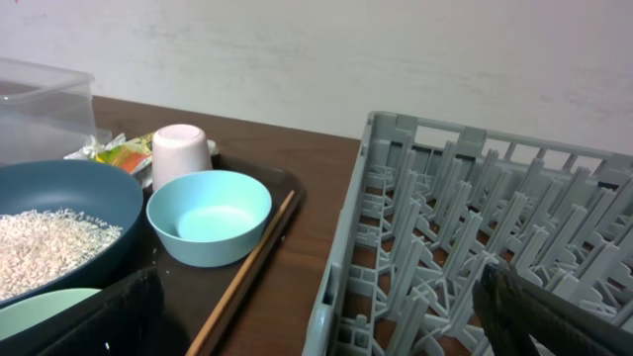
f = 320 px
Which way, and how far, should the hand shift sideways to be centered on the chopstick in millimetres? Answer: Just about 81 mm left.
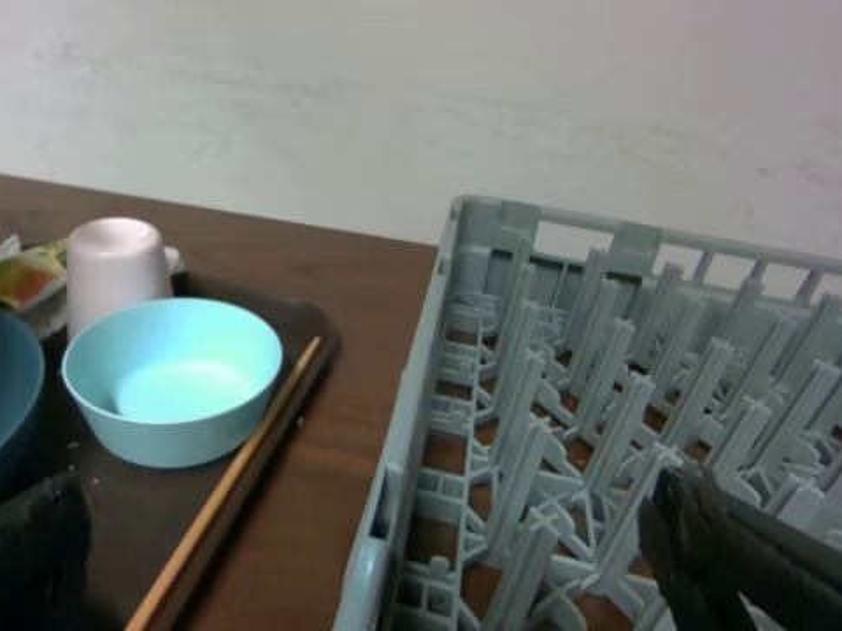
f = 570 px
Which way, and how far, should the hand shift sideways to be centered on the small bowl seen at x=172, y=365 in millimetres? Answer: Just about 122 mm left.
